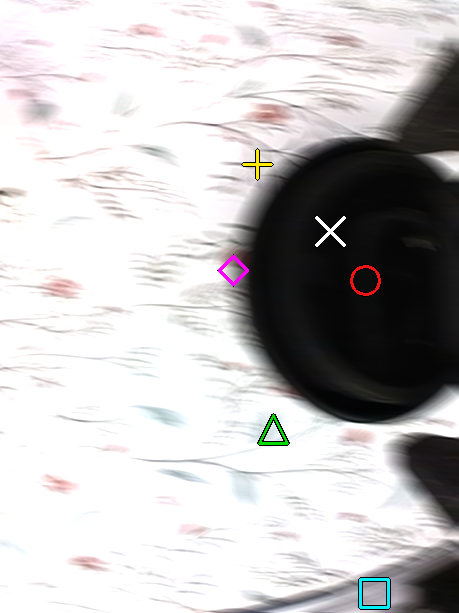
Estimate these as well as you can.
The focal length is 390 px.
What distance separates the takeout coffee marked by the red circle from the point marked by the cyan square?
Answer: 26.3 centimeters
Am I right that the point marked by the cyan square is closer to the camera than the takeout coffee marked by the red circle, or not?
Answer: no
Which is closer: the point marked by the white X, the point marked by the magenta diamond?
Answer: the point marked by the white X
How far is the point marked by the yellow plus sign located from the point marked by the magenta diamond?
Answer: 6.5 centimeters
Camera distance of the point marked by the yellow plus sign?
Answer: 21.8 centimeters
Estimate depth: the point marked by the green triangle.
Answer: 21.7 centimeters
